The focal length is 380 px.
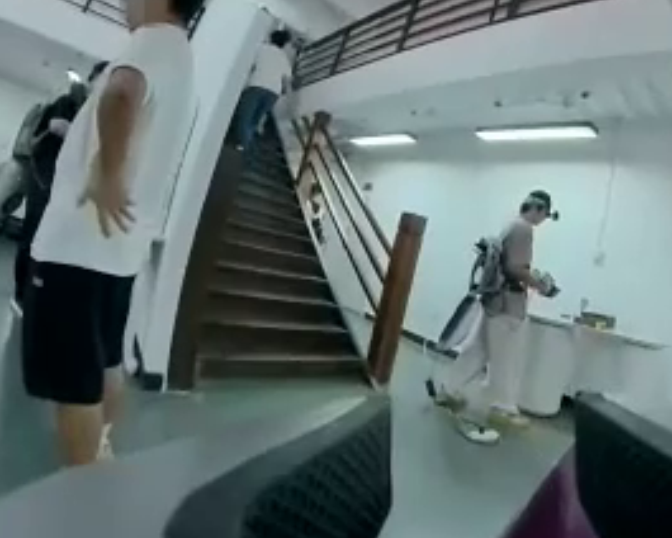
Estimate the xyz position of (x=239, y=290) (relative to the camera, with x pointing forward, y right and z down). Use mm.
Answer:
(2868, -686, 156)

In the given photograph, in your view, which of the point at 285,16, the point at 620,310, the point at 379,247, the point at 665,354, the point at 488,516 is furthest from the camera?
the point at 285,16

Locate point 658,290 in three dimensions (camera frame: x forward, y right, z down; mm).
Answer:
(2172, 2339, 242)

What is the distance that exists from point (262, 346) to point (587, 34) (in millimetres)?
2911

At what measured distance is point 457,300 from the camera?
382.9 cm

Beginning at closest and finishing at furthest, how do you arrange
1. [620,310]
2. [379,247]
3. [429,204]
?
1. [620,310]
2. [379,247]
3. [429,204]

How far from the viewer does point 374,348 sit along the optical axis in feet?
9.33

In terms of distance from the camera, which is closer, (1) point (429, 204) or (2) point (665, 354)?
(2) point (665, 354)

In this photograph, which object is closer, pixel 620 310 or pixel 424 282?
pixel 620 310

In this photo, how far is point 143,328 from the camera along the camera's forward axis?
2.19 m

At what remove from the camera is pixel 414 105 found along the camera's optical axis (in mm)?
3594

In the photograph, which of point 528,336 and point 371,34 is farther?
point 371,34

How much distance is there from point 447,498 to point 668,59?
2516 mm

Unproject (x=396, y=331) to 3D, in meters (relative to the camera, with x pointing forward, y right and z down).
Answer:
(2.824, 0.431, 0.463)

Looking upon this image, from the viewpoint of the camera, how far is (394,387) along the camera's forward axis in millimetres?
2863

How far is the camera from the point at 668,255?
212.4 centimetres

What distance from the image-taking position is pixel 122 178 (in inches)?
37.49

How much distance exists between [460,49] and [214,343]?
274.6cm

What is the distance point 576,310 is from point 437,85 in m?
2.26

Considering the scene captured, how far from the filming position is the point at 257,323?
8.858 ft

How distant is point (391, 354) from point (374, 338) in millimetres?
174

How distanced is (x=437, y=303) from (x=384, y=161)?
2.27m

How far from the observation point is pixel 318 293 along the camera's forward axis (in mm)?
3347
